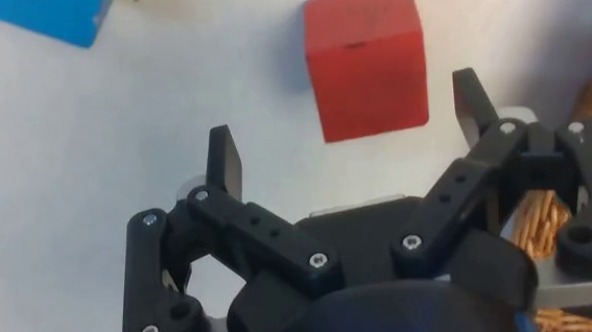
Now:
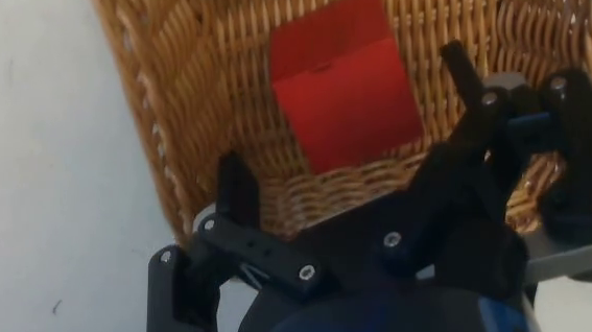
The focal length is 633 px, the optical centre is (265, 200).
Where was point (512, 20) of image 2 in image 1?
out of view
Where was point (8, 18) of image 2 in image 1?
hidden
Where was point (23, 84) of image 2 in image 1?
hidden
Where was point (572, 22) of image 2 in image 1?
out of view
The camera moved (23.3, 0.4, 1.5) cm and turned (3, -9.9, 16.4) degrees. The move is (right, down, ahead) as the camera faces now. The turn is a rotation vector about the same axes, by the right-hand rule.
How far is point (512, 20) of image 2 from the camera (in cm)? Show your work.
Match in image 1: out of view, so can't triangulate
Depth by eye ≈ 28.1 cm
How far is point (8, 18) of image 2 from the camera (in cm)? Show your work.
Match in image 1: hidden, so can't triangulate
Depth by eye ≈ 29.6 cm
